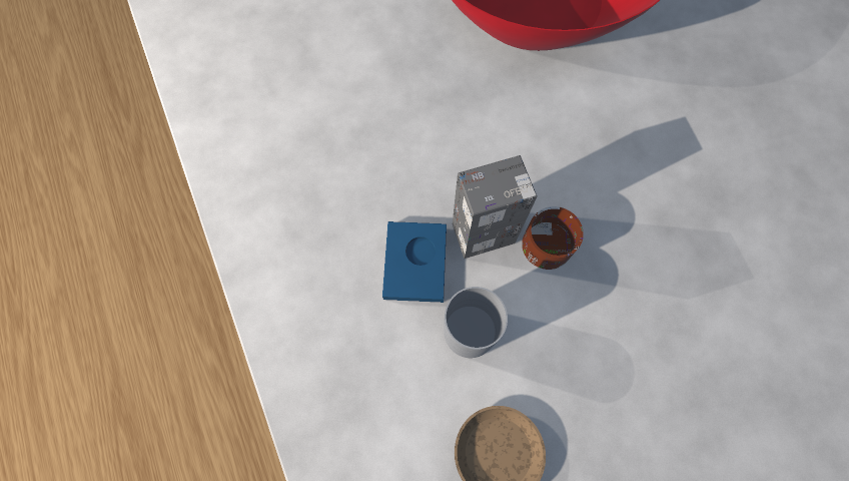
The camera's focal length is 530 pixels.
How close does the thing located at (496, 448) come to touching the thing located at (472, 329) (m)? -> ~0.039 meters
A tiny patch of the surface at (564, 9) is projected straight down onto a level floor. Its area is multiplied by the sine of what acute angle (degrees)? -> ~90 degrees
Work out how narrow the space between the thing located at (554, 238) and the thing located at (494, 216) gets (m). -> ~0.006 meters
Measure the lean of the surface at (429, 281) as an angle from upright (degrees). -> ~90 degrees
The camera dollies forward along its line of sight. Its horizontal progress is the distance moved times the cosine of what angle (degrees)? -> ~71 degrees
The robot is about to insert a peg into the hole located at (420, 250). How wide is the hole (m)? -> ~0.026 meters
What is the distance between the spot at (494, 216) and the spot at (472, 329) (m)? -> ~0.109 meters
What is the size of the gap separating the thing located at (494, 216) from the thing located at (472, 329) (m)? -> ~0.041 meters
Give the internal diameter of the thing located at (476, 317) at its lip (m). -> ~0.043 meters
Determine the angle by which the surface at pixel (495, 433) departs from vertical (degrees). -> ~90 degrees
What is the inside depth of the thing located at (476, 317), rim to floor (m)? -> ~0.062 meters
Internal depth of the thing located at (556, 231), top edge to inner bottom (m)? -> ~0.032 meters
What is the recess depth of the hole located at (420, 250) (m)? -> ~0.004 meters
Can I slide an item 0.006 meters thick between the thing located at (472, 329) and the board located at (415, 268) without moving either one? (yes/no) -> Yes
